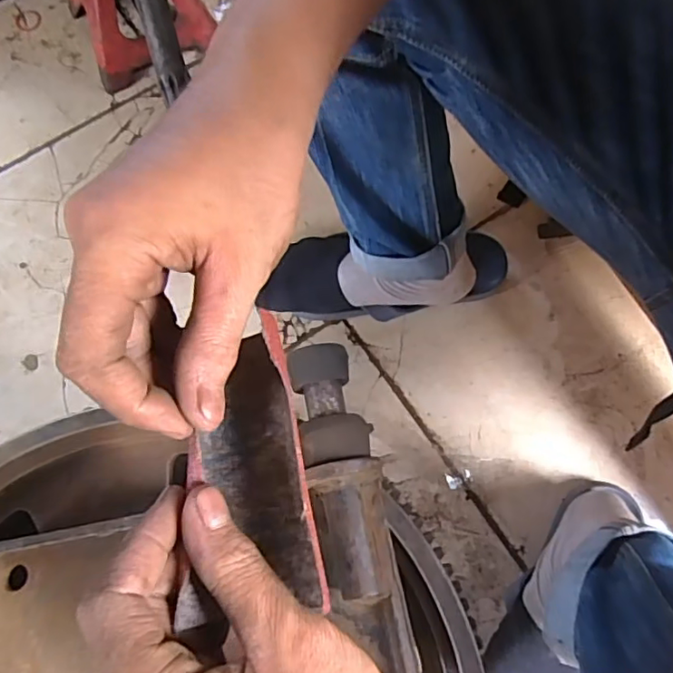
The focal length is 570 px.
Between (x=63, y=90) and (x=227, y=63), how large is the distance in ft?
2.169

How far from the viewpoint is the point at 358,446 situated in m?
0.254

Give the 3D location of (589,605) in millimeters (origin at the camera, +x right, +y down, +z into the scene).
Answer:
(184, 196, 414)

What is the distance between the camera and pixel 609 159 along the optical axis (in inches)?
13.98

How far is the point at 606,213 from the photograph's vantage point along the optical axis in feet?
1.242

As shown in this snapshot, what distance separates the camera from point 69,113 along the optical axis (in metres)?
0.725

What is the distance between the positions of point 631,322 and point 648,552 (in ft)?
1.002

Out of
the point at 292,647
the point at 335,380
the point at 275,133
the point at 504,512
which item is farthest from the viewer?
the point at 504,512

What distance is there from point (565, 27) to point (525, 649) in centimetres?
49.2

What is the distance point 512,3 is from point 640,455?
0.501 metres

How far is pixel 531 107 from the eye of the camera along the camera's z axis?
0.338 metres

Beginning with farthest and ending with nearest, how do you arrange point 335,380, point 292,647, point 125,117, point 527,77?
1. point 125,117
2. point 527,77
3. point 335,380
4. point 292,647

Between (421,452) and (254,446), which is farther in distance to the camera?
(421,452)

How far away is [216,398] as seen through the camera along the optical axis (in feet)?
0.619

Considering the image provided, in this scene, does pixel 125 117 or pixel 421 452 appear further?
pixel 125 117

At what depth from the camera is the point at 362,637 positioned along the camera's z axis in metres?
0.249

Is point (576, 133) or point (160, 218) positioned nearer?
point (160, 218)

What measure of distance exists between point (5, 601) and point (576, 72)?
40.4cm

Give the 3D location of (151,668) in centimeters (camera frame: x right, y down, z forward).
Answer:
(-5.0, 9.0, 15.4)

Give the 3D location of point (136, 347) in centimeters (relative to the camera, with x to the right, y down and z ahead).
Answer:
(-7.0, 0.4, 19.8)

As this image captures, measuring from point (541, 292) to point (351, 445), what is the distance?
0.489 metres

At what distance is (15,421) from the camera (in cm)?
62.9

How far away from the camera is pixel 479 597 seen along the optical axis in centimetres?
57.7
